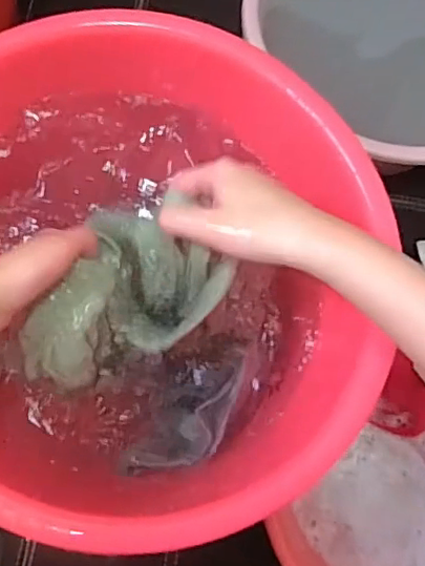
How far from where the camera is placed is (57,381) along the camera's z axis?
16.75 inches

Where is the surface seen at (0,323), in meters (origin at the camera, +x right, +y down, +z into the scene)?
(-0.134, 0.026, 0.355)

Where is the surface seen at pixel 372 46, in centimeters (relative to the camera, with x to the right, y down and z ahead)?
(19.0, -28.7, 73.1)

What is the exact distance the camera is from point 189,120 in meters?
0.483

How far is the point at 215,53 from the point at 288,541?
0.422 metres

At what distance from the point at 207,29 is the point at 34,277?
0.758ft

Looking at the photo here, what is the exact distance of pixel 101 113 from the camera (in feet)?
1.587

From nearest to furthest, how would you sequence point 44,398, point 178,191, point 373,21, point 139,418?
point 178,191 < point 44,398 < point 139,418 < point 373,21

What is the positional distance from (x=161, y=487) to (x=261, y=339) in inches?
5.41

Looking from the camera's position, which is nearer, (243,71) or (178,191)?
(178,191)

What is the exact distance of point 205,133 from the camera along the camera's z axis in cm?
48.8

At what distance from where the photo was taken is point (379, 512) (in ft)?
2.097

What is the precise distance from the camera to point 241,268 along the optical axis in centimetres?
48.6

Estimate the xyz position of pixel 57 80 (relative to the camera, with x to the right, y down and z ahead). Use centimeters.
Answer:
(-12.6, -16.4, 45.8)

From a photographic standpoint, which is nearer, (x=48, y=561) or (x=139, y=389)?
(x=139, y=389)

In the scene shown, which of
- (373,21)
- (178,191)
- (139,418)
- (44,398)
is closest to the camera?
(178,191)

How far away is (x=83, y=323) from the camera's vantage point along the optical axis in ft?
1.330

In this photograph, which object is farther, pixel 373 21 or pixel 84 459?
pixel 373 21

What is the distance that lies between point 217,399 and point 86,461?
116 millimetres

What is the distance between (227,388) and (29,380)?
16.0 cm

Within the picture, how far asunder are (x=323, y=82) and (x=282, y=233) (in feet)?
1.473

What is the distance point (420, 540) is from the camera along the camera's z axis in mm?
633

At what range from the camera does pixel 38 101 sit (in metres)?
0.462
